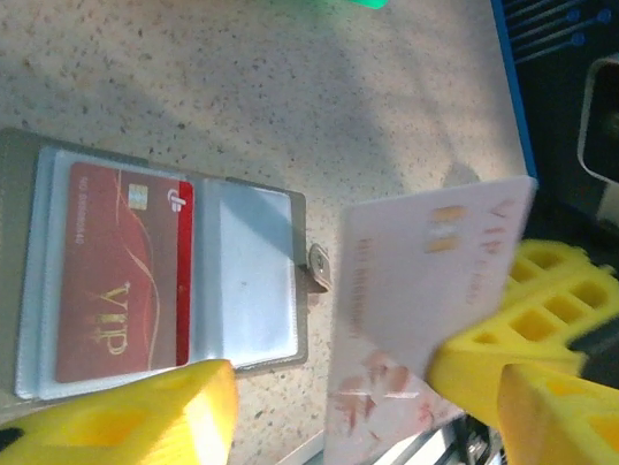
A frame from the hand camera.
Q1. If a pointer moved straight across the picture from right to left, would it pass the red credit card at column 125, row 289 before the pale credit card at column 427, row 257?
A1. no

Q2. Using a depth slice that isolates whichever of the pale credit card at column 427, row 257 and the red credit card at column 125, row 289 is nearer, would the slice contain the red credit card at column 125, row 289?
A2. no

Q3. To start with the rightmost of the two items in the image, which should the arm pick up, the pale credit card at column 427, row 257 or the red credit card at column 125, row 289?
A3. the pale credit card

